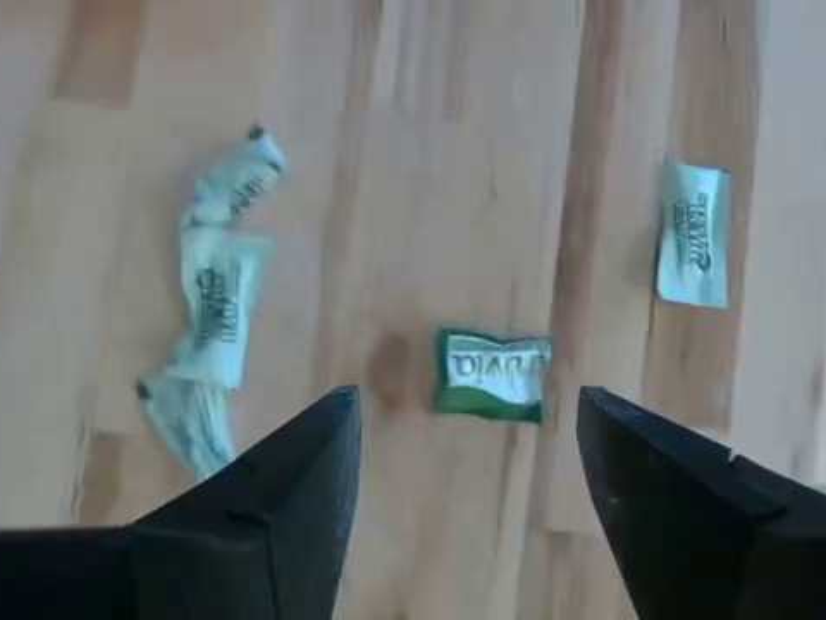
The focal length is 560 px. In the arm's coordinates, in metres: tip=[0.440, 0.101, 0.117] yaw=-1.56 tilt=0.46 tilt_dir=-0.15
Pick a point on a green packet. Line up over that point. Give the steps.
Green packet: pixel (493, 367)
Spot straight below the gripper: (424, 383)
Error right in the picture: about 0.028 m
Error up in the picture: about 0.007 m
Picture right, in the arm's axes = (cos(yaw), sin(yaw)) = (cos(-1.56), sin(-1.56)) = (0.011, -1.000)
Picture up, in the arm's axes = (-sin(yaw), cos(yaw)) = (1.000, 0.011)
Move = error right * picture right + error up * picture up = 0.028 * (0.011, -1.000) + 0.007 * (1.000, 0.011) = (0.007, -0.028) m
Goal = tip + move = (0.440, 0.101) + (0.007, -0.028) = (0.447, 0.073) m
Distance to move = sqrt(0.007^2 + (-0.028)^2) = 0.029 m
Already lined up (within 0.02 m)? 0.029 >= 0.02, so no
